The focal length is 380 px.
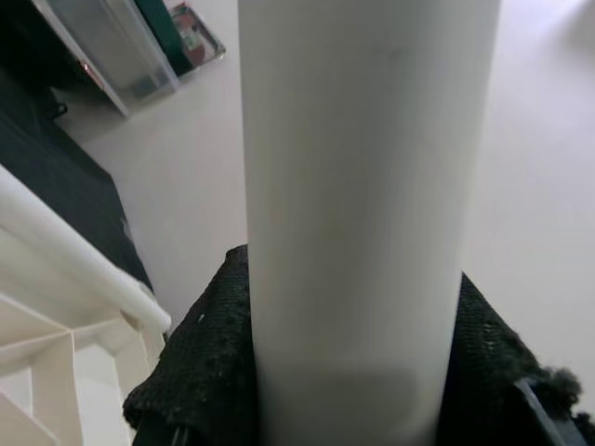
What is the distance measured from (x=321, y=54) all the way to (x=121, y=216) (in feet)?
2.171

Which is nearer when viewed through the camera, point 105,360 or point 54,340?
point 54,340

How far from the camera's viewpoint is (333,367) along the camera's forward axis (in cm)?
5.5

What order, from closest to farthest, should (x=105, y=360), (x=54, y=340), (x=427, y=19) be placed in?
(x=427, y=19), (x=54, y=340), (x=105, y=360)

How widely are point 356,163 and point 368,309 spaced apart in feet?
0.069

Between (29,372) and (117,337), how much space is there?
99mm

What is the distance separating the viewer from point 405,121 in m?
0.054

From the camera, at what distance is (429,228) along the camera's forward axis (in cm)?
5.4

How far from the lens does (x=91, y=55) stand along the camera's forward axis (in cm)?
71.7

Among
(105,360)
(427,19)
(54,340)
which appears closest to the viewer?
(427,19)

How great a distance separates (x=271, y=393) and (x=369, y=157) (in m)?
0.040

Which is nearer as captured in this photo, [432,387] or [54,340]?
[432,387]

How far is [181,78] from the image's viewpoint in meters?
0.843

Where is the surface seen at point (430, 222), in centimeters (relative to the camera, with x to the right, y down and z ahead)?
(1.9, 0.0, 5.4)

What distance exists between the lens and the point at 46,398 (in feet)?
0.849

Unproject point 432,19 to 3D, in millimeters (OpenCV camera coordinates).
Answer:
(19, -29, 52)

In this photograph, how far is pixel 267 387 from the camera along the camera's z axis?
0.201ft

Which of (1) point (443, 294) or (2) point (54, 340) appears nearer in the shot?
(1) point (443, 294)

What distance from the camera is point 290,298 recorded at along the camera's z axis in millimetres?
55

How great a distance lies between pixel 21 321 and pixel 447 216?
289 mm

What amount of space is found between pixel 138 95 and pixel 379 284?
906 mm

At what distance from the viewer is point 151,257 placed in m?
0.656

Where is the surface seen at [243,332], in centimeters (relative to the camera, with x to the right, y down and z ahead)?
(-0.9, 1.7, 6.1)
